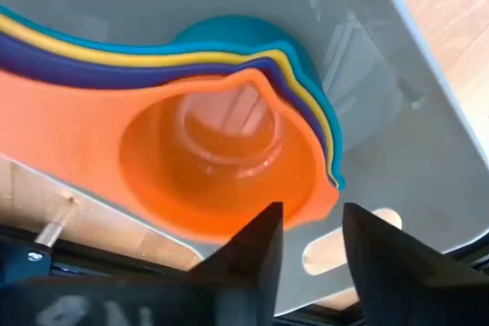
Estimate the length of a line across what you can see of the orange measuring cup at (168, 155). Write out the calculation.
Actual size ~ 10.8 cm
Endpoints: (8, 156), (322, 155)
Size in pixels = sqrt((322 - 8)**2 + (156 - 155)**2) = 314 px
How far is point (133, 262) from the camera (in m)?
0.262
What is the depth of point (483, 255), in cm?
24.3
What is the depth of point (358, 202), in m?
0.158
